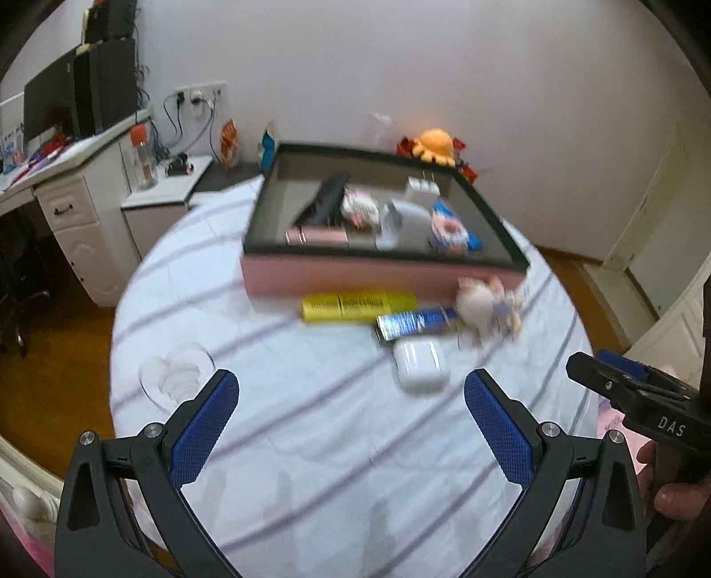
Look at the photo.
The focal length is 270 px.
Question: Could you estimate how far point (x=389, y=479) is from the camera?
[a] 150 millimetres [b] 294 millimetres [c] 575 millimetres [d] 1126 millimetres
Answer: a

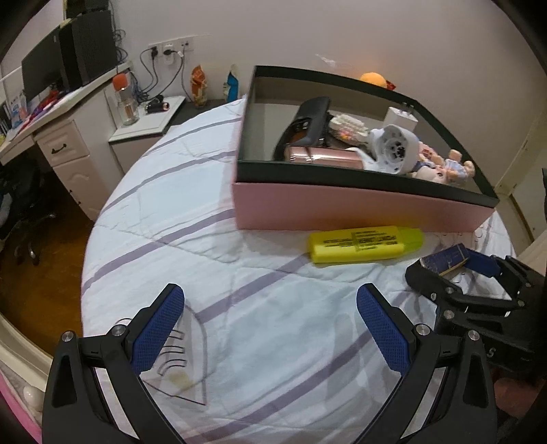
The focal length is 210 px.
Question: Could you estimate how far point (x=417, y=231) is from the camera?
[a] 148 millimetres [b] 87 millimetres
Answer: a

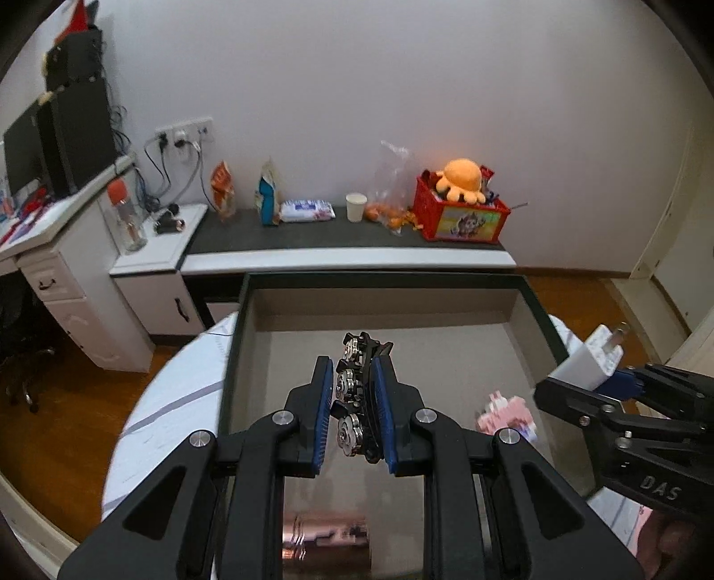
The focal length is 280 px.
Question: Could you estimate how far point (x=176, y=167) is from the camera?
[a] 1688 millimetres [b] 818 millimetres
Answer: b

